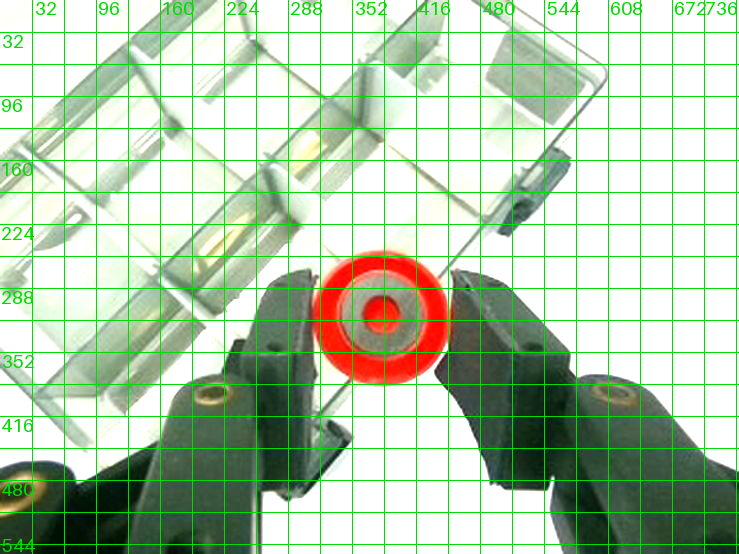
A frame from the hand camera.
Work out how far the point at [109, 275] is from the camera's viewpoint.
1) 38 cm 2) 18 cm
2)

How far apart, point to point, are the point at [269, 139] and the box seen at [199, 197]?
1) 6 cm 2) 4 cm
2)

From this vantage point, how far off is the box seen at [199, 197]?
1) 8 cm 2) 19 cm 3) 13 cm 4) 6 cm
2)

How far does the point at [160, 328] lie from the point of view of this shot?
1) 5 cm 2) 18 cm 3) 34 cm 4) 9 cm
2)

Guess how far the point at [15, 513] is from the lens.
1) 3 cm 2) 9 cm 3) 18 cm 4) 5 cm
4)

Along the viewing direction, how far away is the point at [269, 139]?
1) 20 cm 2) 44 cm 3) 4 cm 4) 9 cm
1)

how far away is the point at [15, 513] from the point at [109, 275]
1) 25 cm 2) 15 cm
2)

